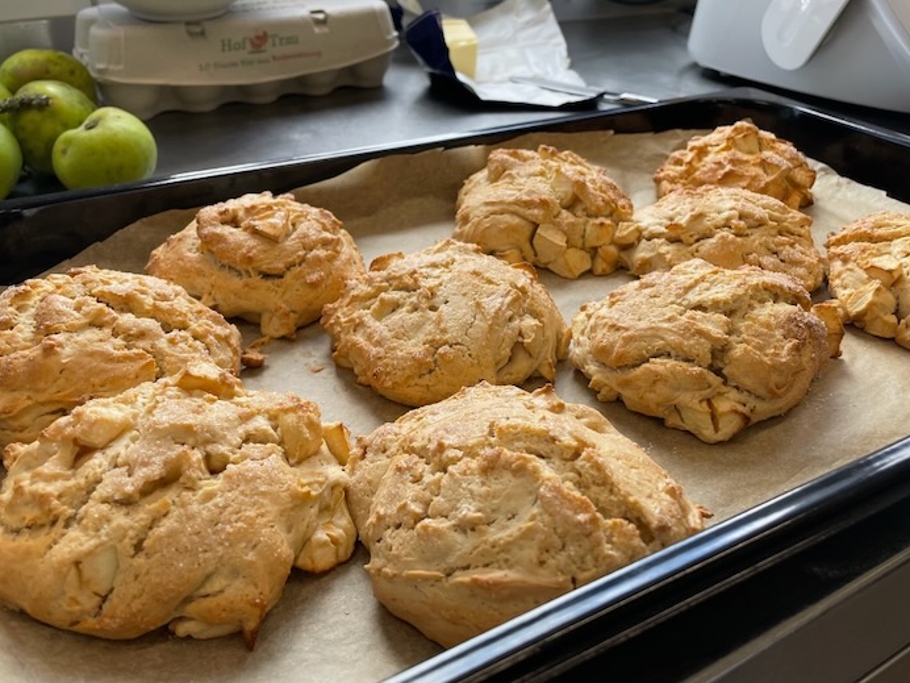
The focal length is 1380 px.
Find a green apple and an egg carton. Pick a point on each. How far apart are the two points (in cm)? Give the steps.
Green apple: at (105, 150), depth ≈ 85.5 cm
Egg carton: at (239, 50), depth ≈ 100.4 cm
Gap in the image plane ≈ 10.5 cm
Depth gap = 100.4 − 85.5 = 14.9 cm
Straight-line distance = √(gap in the image plane² + depth gap²) = √(10.5² + 14.9²) = 18.2 cm
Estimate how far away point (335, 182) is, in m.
0.899
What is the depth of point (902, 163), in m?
0.940
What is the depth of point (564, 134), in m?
0.974
